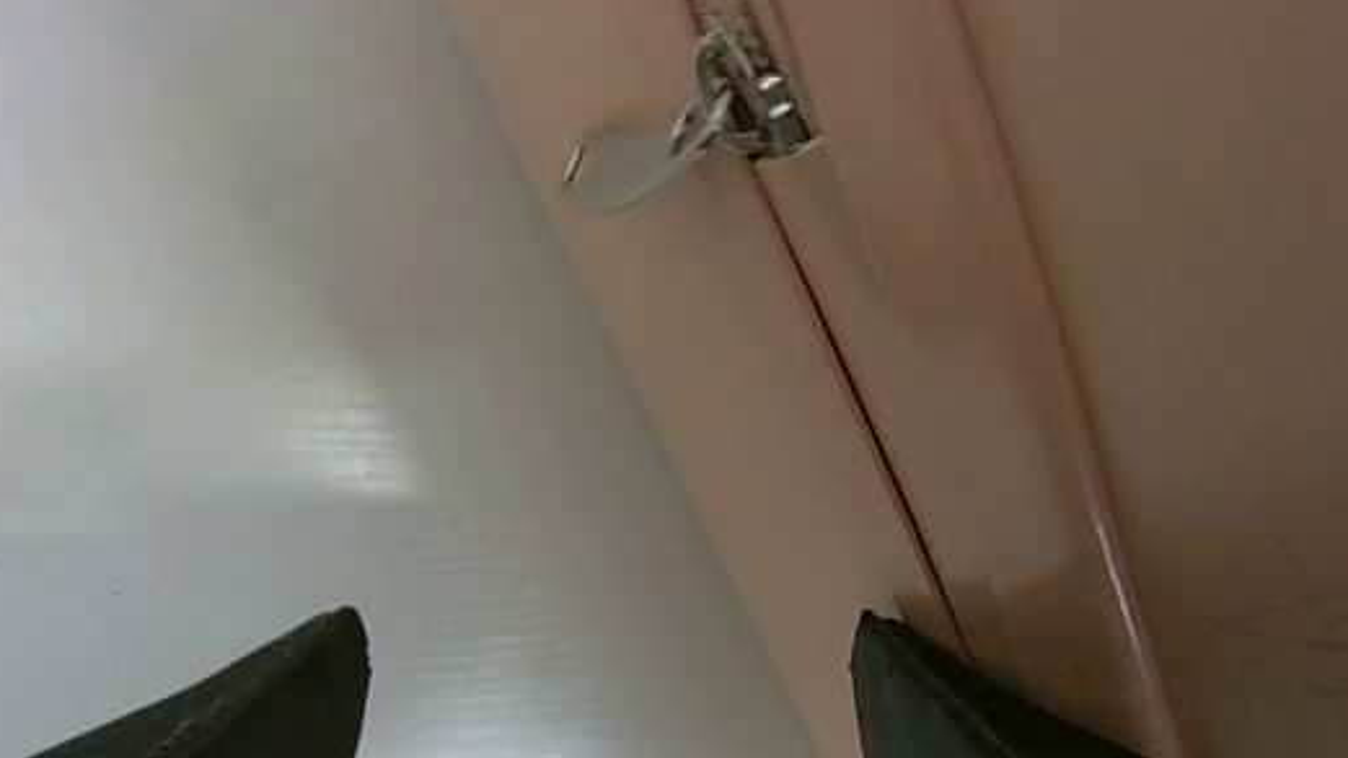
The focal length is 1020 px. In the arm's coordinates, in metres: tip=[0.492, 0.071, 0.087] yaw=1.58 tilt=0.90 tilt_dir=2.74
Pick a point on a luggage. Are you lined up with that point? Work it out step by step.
Luggage: pixel (878, 182)
Spot straight below the gripper: (466, 581)
Error right in the image ≈ 0.014 m
Error up in the image ≈ 0.057 m
Image right, in the arm's axes = (cos(yaw), sin(yaw)) = (cos(1.58), sin(1.58)) = (-0.009, 1.000)
Image up, in the arm's axes = (-sin(yaw), cos(yaw)) = (-1.000, -0.009)
Move = error right · image right + error up · image up = 0.014 · (-0.009, 1.000) + 0.057 · (-1.000, -0.009) = (-0.057, 0.013) m
Goal = tip + move = (0.492, 0.071) + (-0.057, 0.013) = (0.435, 0.084) m
Length of the move = √((-0.057)² + 0.013²) = 0.058 m
Lined up (within 0.02 m)? 0.058 ≥ 0.02, so no
